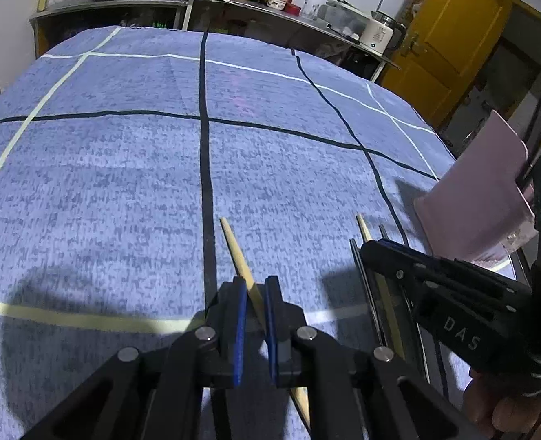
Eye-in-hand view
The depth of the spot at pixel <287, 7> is 99.3 centimeters.
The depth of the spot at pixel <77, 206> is 11.1 centimeters.
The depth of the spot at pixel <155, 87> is 19.8 centimeters.
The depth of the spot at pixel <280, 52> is 37.3 centimeters.
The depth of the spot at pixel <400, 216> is 21.1 centimeters.
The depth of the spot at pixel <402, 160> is 28.7 centimeters.
